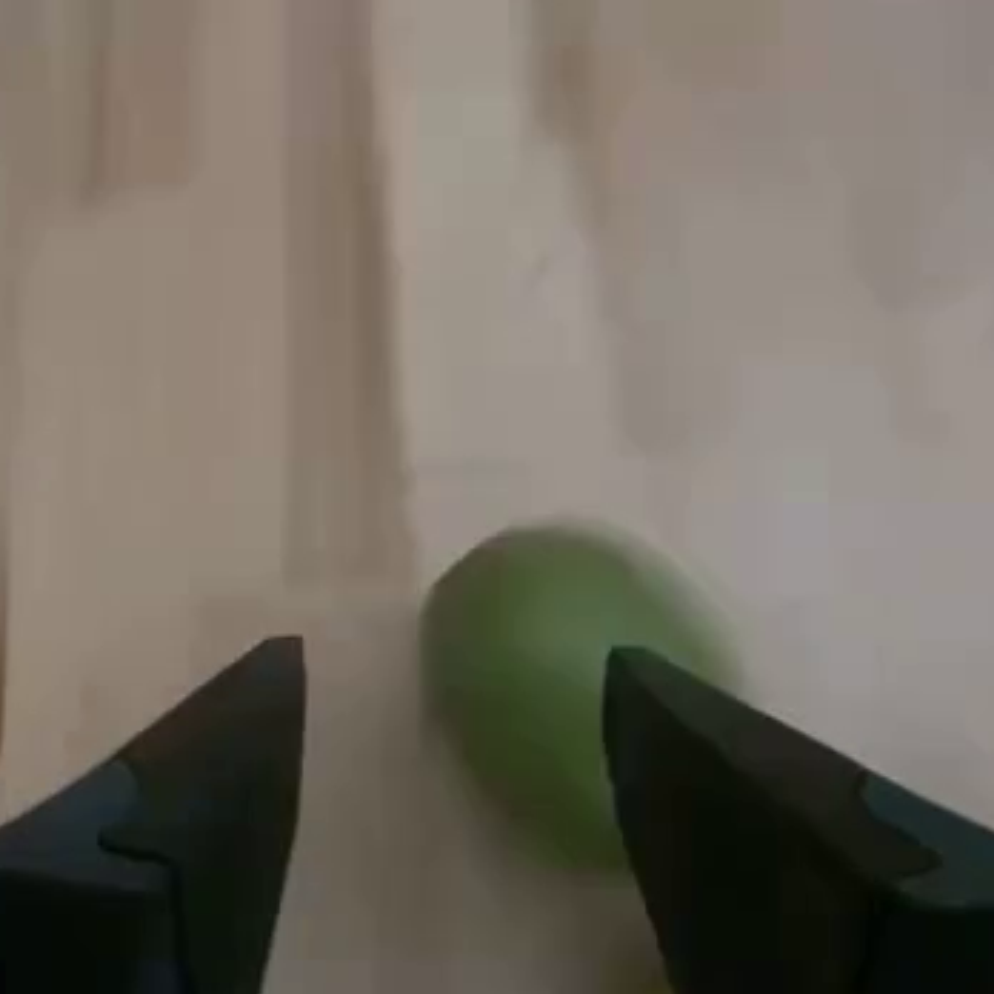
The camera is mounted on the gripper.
lateral correction for the green fruit seen at (558, 595): right
the green fruit seen at (558, 595) approach depth from the jaw tips: 4 cm
